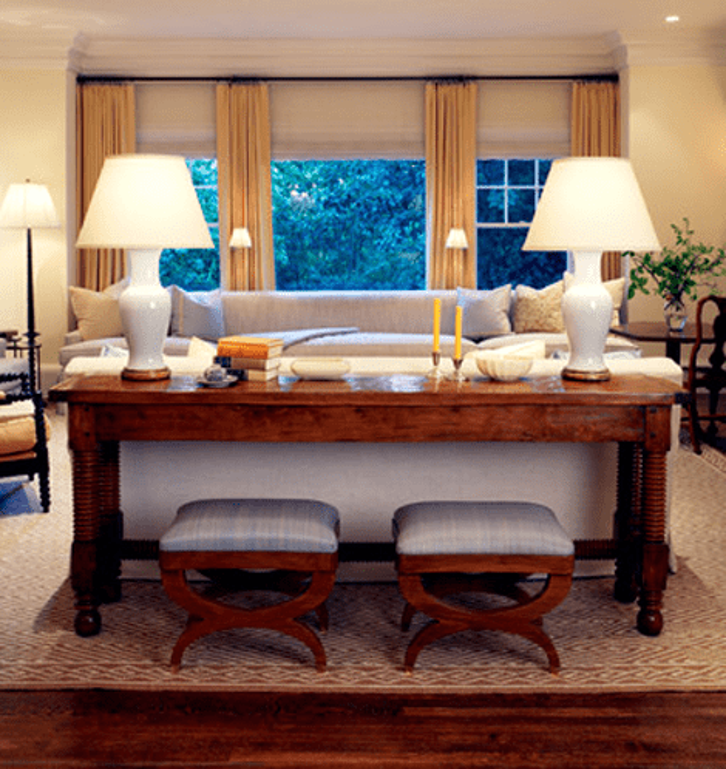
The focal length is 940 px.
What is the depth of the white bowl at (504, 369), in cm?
302.0
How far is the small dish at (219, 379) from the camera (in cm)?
291.8
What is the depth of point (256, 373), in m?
3.021
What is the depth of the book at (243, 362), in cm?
303.1
